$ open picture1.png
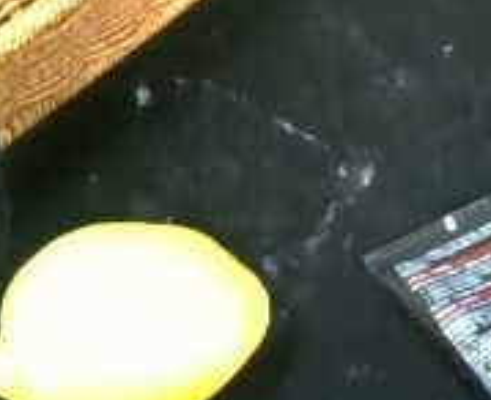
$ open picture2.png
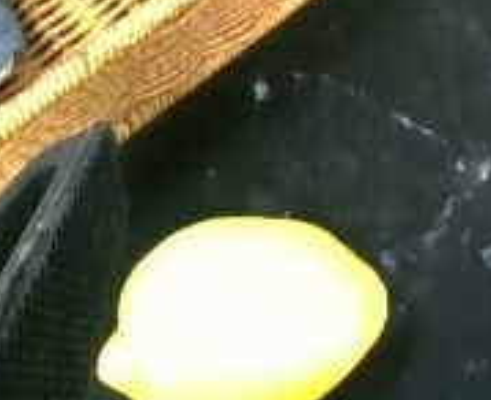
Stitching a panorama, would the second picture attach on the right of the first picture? no
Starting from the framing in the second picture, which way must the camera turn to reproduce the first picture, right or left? right
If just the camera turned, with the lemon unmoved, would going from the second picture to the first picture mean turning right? yes
